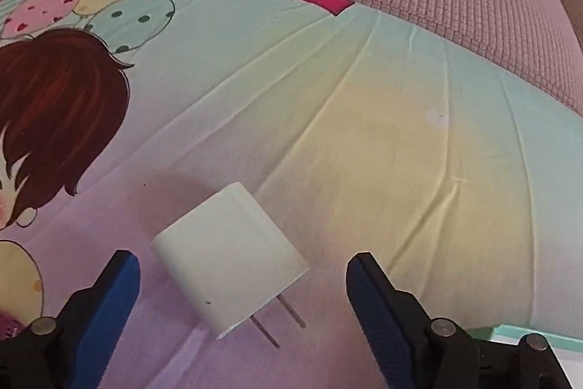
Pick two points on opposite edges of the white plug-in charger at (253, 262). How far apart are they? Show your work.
Actual size ≈ 4.0 cm
Opposite edges: (194, 307), (286, 238)
Apparent size = sqrt((286 - 194)^2 + (307 - 238)^2) = 115 px
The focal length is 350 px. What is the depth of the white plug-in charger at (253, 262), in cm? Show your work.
Distance = focal length * actual size / apparent size = 350 * 4.0 / 115 = 12.2 cm
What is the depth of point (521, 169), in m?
0.148
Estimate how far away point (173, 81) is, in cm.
18.0
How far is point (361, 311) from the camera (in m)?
0.095
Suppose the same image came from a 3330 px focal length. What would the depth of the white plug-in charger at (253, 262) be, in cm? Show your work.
Distance = focal length * actual size / apparent size = 3330 * 4.0 / 115 = 115.8 cm
